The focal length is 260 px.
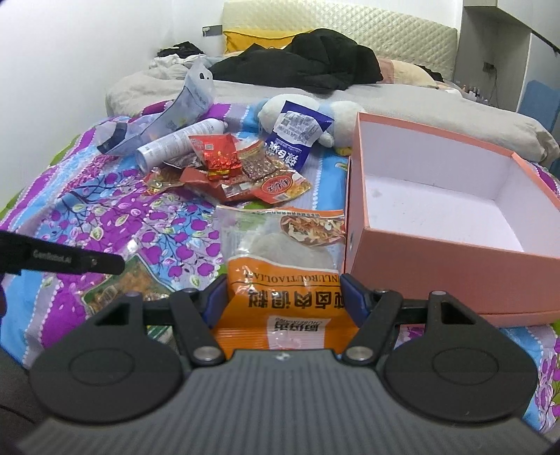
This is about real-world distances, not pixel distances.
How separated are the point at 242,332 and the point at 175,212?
11.79 inches

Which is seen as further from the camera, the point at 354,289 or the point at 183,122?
the point at 183,122

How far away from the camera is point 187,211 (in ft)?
1.220

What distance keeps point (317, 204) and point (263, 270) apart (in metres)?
0.278

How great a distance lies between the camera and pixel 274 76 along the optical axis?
2.486ft

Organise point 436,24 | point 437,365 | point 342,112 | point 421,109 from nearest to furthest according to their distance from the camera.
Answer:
point 437,365, point 342,112, point 421,109, point 436,24

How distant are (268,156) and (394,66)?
1.021m

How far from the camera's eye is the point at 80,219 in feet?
1.085

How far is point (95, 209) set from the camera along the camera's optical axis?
35.0 cm

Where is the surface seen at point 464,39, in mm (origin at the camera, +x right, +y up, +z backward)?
(1427, 1410, -1307)

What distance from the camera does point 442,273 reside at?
0.176m

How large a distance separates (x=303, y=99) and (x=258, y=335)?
48.4 centimetres

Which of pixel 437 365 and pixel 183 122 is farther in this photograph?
pixel 183 122

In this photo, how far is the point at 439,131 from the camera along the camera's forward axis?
0.379 m

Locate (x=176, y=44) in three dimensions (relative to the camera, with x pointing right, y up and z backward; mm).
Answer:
(-925, 1476, -1720)

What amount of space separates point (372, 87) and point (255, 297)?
0.963 meters

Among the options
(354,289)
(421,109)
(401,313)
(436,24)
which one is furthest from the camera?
(436,24)

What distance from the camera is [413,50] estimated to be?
1.469m

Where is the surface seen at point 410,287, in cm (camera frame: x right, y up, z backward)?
(10.6, -6.0, -19.4)

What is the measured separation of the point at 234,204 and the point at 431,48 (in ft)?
6.609

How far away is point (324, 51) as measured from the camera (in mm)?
830

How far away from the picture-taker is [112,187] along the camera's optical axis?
0.408m

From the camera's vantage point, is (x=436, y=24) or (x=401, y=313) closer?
(x=401, y=313)
